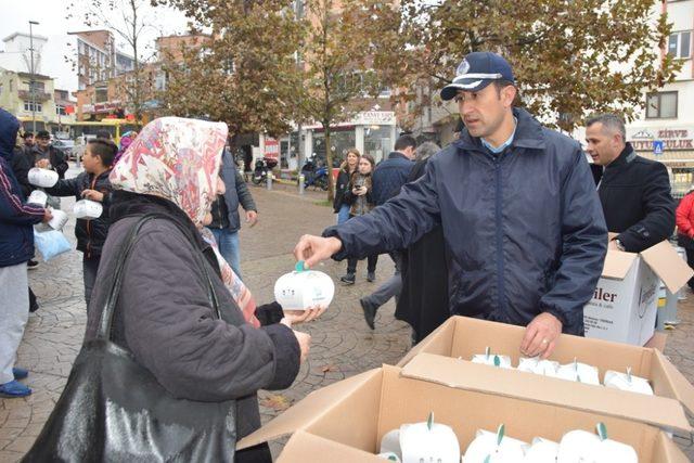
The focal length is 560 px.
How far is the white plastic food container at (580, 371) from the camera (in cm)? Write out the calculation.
Edge pixels: (556, 369), (599, 377)
Actual span ≈ 15.3 cm
Apparent span = √((599 - 556)² + (377 - 369)²) = 44 px
Depth = focal length × actual span / apparent span = 560 × 15.3 / 44 = 194.7 cm
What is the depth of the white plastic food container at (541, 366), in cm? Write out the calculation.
Edge pixels: (518, 363), (557, 369)
Actual span ≈ 14.5 cm
Apparent span = √((557 - 518)² + (369 - 363)²) = 39 px
Depth = focal length × actual span / apparent span = 560 × 14.5 / 39 = 208.2 cm
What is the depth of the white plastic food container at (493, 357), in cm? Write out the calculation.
Edge pixels: (471, 358), (511, 366)
Actual span ≈ 15.4 cm
Apparent span = √((511 - 471)² + (366 - 358)²) = 41 px
Depth = focal length × actual span / apparent span = 560 × 15.4 / 41 = 210.3 cm
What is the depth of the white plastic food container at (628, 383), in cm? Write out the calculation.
Edge pixels: (603, 378), (651, 387)
Actual span ≈ 17.0 cm
Apparent span = √((651 - 603)² + (387 - 378)²) = 49 px
Depth = focal length × actual span / apparent span = 560 × 17.0 / 49 = 194.3 cm
